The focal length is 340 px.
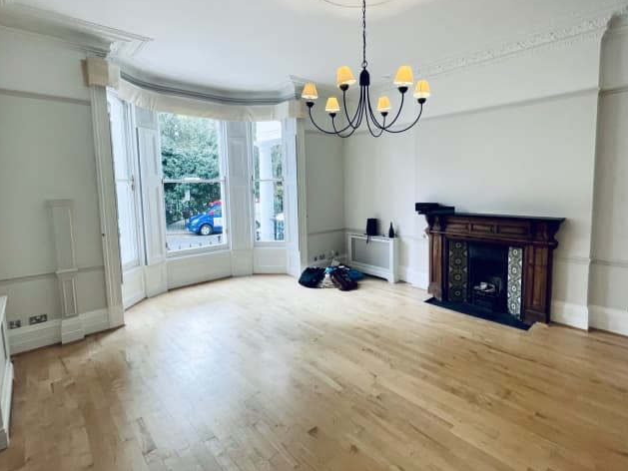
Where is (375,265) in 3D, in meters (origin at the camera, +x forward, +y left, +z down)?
(5.48, -1.04, 0.48)

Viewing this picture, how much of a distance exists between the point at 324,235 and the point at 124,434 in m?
4.00

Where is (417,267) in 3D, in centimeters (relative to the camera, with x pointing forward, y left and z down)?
(496, -157, 47)

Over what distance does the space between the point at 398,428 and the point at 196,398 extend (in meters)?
1.48

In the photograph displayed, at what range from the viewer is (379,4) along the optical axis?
2.71 metres

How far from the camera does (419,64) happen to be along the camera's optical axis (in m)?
4.14

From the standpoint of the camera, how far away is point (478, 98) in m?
3.81

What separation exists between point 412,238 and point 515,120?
212cm

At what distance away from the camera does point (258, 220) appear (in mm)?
5857

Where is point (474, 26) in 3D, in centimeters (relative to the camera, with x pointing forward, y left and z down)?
(309, -161, -209)

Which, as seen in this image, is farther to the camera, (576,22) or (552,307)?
(552,307)

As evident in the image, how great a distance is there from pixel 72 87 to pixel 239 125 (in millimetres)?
2336

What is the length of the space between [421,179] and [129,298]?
4.17 m

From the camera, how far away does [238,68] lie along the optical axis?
4.35m

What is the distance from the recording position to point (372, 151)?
5399 millimetres

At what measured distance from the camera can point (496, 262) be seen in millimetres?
3880

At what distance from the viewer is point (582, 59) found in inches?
118

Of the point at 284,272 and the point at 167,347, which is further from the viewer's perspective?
the point at 284,272

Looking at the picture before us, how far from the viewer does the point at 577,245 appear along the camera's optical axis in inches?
130

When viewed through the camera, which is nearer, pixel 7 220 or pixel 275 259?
pixel 7 220

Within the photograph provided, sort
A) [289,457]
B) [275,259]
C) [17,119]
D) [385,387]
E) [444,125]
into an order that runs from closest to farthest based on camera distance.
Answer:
1. [289,457]
2. [385,387]
3. [17,119]
4. [444,125]
5. [275,259]

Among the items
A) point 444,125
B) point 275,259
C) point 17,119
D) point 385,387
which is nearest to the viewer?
point 385,387

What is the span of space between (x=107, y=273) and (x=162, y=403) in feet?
6.05
